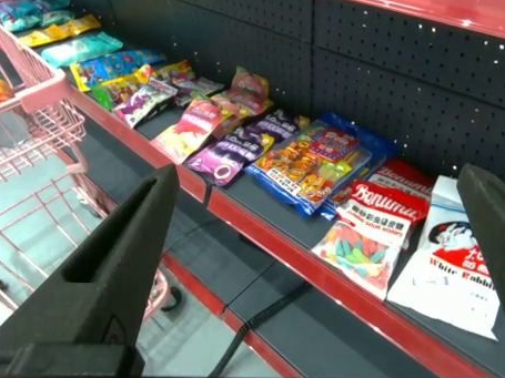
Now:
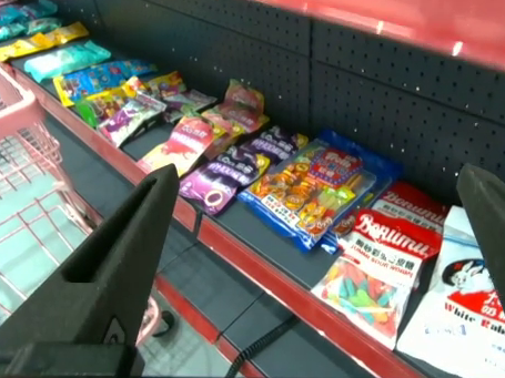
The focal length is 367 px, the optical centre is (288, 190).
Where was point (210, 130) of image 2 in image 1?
[218, 111]
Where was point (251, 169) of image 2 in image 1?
[256, 146]
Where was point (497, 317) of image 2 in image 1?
[476, 269]
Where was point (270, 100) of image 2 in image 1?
[274, 85]
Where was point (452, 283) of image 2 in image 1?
[437, 241]
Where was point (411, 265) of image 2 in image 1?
[401, 226]
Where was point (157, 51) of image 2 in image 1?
[166, 41]
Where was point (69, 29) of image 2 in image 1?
[82, 21]
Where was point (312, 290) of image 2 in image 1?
[312, 250]
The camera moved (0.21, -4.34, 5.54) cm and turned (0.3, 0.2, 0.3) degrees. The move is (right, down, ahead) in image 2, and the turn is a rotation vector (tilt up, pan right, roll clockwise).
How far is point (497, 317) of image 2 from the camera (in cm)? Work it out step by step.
In image 1: (476, 269)
Lens distortion: small
Corrected for the turn = (476, 269) rotated by (-0.3, -0.2, -0.3) degrees = (475, 270)
Disparity in y = 270 - 317 = -47 px
Pixels from centre = 270 - 190 = 80 px
Depth = (focal length · move down - pixels from centre · move ahead) / disparity = (367 · (-4.34) - 80 · 5.54) / (-47) = (-1592.78 - 443.2) / (-47) = -2035.98 / (-47) = 43.3 cm
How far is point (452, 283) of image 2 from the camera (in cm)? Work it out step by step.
In image 1: (437, 241)
Lens distortion: small
Corrected for the turn = (437, 241) rotated by (-0.3, -0.2, -0.3) degrees = (436, 242)
Disparity in y = 242 - 283 = -41 px
Pixels from centre = 242 - 190 = 52 px
Depth = (focal length · move down - pixels from centre · move ahead) / disparity = (367 · (-4.34) - 52 · 5.54) / (-41) = (-1592.78 - 288.08) / (-41) = -1880.86 / (-41) = 45.9 cm
